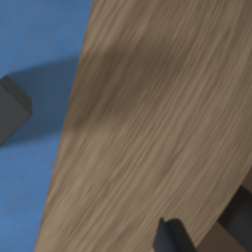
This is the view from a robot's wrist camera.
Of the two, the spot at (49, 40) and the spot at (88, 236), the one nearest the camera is the spot at (49, 40).
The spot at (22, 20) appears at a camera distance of 8.9 in.
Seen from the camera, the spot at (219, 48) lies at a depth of 11.9 in.
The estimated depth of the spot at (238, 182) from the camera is 14.4 in.
